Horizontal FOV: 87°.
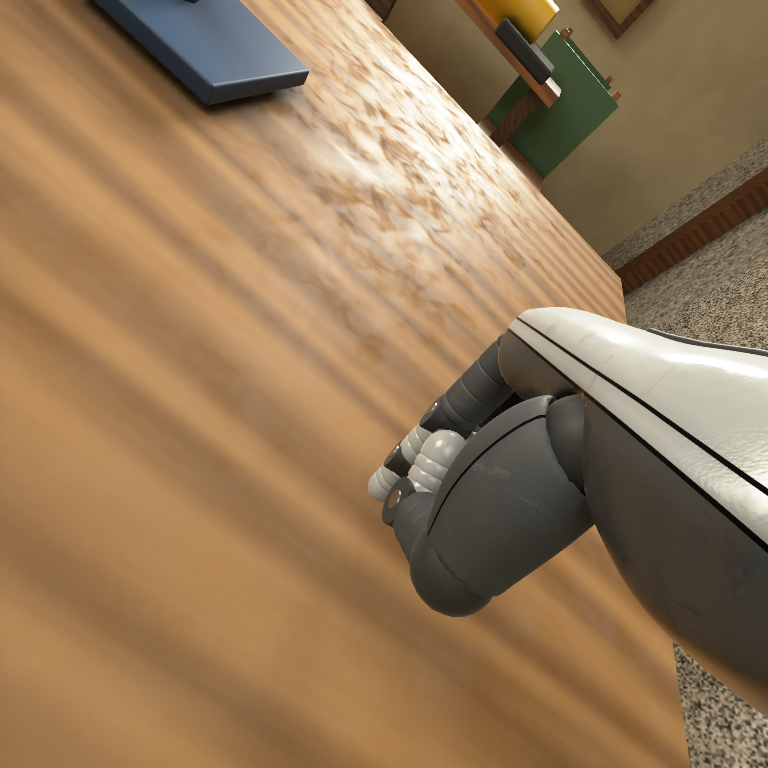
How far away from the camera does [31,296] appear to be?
158 millimetres

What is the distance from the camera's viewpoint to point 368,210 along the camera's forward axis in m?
0.334

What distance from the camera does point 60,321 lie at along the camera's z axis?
160mm

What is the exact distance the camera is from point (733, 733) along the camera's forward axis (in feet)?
3.114

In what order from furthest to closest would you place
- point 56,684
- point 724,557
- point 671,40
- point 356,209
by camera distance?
point 671,40
point 356,209
point 56,684
point 724,557

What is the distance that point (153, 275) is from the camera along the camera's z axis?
19.3 centimetres

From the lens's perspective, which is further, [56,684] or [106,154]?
[106,154]

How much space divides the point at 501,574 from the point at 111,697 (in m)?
0.122

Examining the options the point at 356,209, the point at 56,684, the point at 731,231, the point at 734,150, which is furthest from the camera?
the point at 734,150

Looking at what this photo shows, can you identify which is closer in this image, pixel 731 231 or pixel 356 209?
pixel 356 209

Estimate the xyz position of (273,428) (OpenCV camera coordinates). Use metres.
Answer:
(-0.052, 0.021, 0.192)

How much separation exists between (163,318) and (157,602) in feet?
0.385

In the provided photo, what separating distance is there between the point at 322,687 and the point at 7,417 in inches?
5.80

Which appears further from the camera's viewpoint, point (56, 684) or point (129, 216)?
point (129, 216)

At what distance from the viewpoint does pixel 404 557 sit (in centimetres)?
20.0

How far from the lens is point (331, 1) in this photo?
0.525 meters

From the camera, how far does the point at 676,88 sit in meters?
2.660

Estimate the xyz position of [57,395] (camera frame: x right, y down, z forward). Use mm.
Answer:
(-119, 4, 148)

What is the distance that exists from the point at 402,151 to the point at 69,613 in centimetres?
45.6

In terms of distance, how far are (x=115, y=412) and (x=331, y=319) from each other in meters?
0.127

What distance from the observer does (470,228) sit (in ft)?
1.439

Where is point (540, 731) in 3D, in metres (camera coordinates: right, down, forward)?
(0.076, 0.170, 0.198)

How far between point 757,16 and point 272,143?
11.913ft
